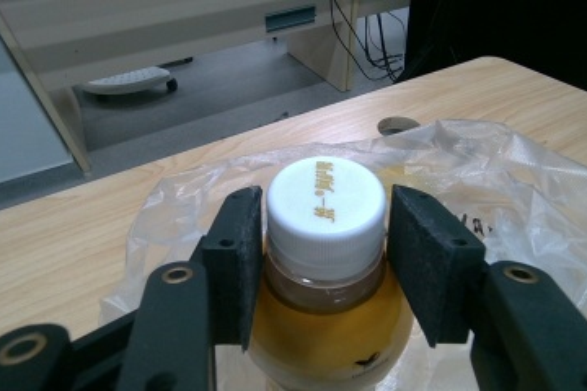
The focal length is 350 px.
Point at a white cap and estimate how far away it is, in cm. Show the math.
Pixel: (325, 193)
Edges: (326, 157), (326, 279)
Size in pixels = 279 − 157 = 122 px
True size ≈ 2.7 cm
Depth = focal length × true size / size in pixels = 350 × 2.7 / 122 = 7.7 cm
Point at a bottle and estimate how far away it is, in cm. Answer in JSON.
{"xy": [333, 321], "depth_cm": 8.2}
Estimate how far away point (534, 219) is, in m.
0.236
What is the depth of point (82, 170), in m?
1.287
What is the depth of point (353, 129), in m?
0.396
